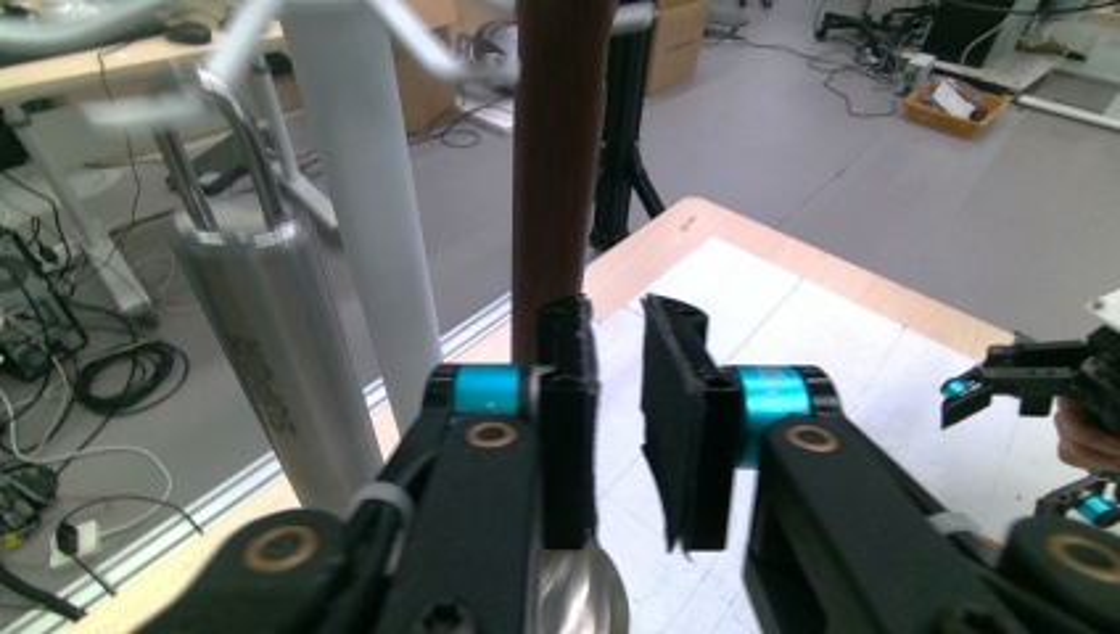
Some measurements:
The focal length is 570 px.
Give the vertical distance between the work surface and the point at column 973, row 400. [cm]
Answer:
12
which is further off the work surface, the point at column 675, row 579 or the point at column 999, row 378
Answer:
point at column 999, row 378
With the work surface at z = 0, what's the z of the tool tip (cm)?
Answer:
35
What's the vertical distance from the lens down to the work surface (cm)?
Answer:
43
